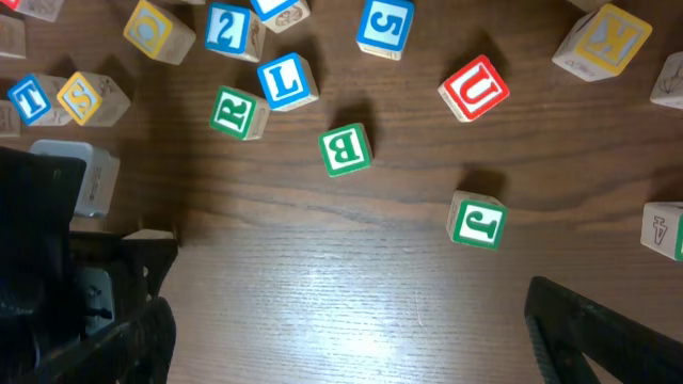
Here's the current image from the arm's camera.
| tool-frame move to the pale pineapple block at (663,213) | 20.7 cm right / 3.4 cm down / 12.3 cm forward. |
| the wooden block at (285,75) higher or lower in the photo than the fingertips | Higher. |
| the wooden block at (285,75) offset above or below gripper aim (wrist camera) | 4.5 cm up. |
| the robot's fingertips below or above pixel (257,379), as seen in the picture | Above. |
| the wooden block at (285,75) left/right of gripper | Left. |
